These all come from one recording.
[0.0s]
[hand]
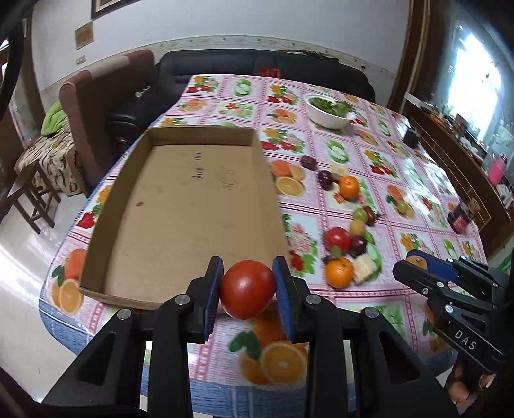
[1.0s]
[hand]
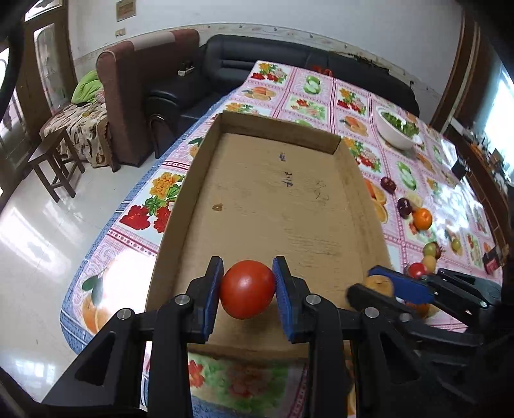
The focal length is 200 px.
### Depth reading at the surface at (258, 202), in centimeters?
22.5

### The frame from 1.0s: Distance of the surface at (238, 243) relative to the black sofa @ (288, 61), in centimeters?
150.2

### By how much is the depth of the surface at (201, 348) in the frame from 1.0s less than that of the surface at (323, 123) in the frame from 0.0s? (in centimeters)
31.4

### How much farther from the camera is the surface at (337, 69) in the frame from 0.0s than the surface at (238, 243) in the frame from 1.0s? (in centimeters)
99.2

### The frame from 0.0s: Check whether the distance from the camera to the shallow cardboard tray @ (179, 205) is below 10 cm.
No

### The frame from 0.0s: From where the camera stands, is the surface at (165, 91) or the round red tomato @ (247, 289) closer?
round red tomato @ (247, 289)

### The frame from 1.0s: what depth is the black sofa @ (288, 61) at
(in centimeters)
112.9

